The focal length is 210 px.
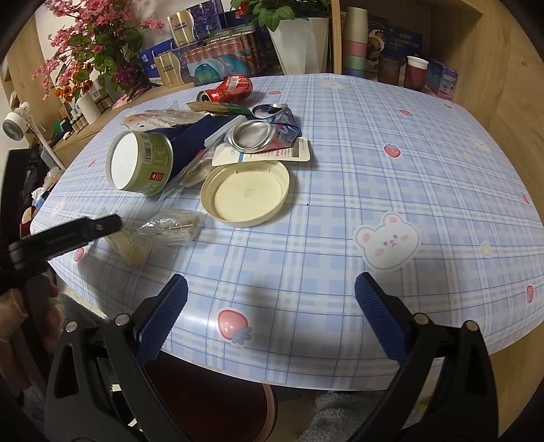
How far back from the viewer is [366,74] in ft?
1.569

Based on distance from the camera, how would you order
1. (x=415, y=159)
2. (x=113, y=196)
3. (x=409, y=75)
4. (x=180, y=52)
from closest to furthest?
(x=415, y=159) → (x=113, y=196) → (x=409, y=75) → (x=180, y=52)

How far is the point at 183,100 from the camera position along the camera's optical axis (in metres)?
0.445

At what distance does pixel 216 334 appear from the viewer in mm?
142

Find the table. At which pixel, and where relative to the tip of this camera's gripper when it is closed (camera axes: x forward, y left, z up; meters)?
(339, 163), offset (0.102, -0.078, 0.100)

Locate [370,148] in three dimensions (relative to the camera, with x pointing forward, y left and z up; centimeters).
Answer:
(24.4, -12.8, 9.1)

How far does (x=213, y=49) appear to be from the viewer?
1.387 feet

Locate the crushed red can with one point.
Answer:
[226,89]

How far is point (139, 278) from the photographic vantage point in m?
0.175

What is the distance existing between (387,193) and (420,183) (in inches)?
2.16

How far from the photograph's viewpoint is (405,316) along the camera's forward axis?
0.066 metres

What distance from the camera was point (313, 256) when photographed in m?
0.171

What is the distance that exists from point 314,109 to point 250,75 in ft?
1.031

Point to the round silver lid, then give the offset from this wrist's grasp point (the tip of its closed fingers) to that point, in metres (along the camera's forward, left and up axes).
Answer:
(250, 135), offset (0.090, 0.025, 0.128)

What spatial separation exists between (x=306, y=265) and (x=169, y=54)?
2.900 ft

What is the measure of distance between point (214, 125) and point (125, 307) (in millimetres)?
258

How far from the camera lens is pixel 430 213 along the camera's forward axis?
0.178 m

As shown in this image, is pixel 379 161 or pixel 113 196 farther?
pixel 113 196

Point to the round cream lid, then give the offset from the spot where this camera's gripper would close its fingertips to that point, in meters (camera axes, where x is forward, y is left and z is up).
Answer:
[245,193], offset (0.089, 0.029, 0.062)

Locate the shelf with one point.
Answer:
(492,61)

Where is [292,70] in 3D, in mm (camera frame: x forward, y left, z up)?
(471, -55, 407)

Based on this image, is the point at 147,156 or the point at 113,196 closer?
the point at 147,156
